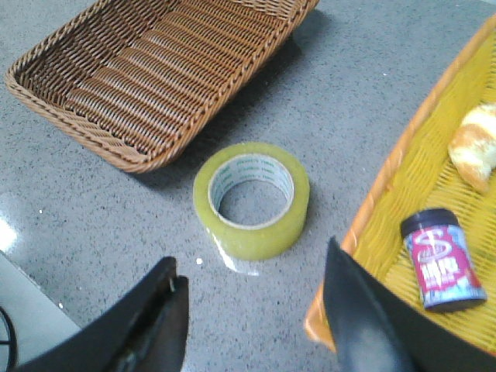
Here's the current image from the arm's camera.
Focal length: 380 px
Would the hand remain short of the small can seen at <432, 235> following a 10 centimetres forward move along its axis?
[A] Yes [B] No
A
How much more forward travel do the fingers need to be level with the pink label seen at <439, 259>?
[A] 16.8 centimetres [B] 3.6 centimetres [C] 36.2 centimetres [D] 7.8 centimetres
A
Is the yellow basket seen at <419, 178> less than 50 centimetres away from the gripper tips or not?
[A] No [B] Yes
B
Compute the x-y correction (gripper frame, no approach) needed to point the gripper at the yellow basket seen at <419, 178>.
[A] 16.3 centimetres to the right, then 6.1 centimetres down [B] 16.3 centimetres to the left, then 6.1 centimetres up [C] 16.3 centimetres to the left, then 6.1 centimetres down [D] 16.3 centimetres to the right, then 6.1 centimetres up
A
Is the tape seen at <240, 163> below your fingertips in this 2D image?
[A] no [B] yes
A
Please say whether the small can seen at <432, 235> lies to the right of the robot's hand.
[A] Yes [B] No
A
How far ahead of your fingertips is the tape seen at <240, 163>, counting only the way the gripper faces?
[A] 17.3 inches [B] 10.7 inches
B
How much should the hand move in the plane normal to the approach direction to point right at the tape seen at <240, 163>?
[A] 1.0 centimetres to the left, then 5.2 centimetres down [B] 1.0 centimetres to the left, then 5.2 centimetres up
A
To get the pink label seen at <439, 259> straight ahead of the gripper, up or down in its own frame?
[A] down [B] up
A
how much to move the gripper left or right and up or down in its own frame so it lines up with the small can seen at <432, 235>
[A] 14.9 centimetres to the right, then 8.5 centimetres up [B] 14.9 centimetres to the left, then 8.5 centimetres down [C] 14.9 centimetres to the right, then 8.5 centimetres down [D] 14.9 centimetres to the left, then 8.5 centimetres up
C
